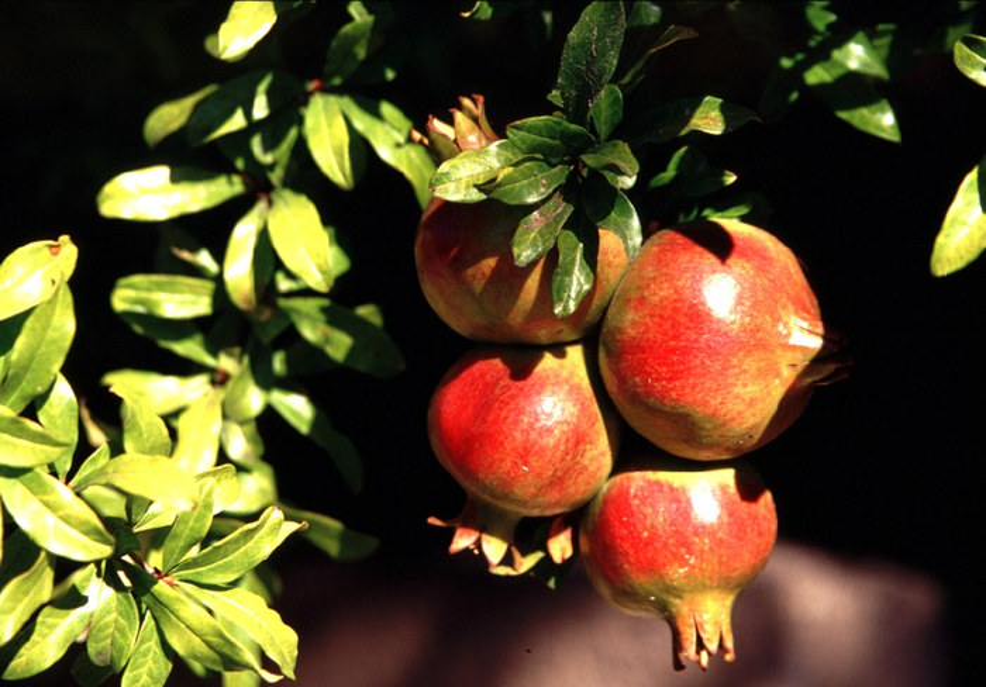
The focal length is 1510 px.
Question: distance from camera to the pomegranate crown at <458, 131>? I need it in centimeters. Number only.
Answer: 50.0

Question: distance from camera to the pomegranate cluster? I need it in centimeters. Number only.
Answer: 50.0

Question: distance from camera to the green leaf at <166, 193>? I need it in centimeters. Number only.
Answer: 56.4

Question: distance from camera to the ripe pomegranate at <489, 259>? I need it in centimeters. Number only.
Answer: 48.9

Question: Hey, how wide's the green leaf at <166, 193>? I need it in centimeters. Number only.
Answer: 2.0

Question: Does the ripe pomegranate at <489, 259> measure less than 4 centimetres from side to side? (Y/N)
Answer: N

